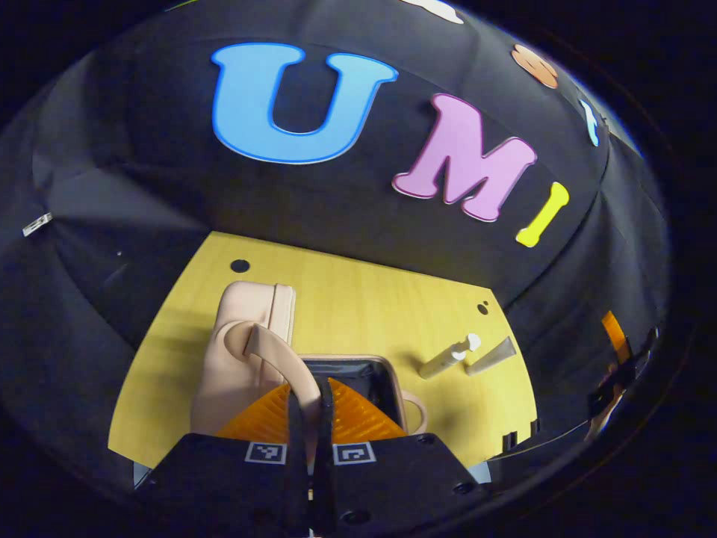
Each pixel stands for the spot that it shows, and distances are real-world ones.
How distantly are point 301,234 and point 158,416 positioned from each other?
0.599 m

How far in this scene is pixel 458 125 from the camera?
1.276 ft

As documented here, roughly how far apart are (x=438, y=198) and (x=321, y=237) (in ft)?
1.078

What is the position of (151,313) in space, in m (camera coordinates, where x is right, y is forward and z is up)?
(-0.648, 0.539, -0.161)

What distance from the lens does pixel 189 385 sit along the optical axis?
315 mm

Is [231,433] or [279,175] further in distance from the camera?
[279,175]

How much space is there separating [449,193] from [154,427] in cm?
84.7

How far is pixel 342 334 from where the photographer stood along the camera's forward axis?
55.5cm

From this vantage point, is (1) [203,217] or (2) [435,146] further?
(1) [203,217]

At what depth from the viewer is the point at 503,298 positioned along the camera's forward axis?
1.004 meters

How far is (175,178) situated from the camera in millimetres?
396

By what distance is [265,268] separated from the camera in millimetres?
619

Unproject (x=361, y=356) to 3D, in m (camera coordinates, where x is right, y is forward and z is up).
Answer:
(0.010, 0.434, -0.189)

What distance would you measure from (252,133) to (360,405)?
1.599 feet

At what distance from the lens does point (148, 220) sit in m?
0.447

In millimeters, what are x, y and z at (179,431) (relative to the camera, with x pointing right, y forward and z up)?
(-295, 235, -332)

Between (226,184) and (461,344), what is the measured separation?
2.137 feet

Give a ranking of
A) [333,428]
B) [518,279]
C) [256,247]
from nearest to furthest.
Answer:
[333,428], [256,247], [518,279]

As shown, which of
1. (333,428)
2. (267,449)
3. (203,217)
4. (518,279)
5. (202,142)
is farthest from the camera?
(518,279)

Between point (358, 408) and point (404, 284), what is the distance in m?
0.697

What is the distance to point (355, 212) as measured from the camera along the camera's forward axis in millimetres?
568

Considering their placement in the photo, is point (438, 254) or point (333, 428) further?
point (438, 254)

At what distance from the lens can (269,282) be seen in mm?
591
